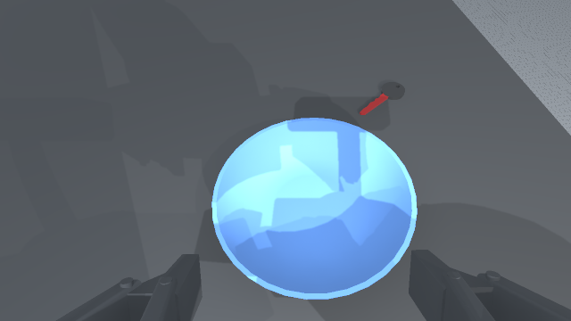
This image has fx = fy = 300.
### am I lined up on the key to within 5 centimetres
no

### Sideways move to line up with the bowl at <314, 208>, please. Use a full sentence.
Measured left/right from the fingertips, the bowl sits 1.2 centimetres to the right.

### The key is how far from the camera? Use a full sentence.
Relative to the camera, the key sits at a depth of 28.5 centimetres.

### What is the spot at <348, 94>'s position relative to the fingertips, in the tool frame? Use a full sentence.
I can touch the spot at <348, 94> with my fingertips by moving 5.2 centimetres to the right, 8.7 centimetres up and 16.9 centimetres forward.

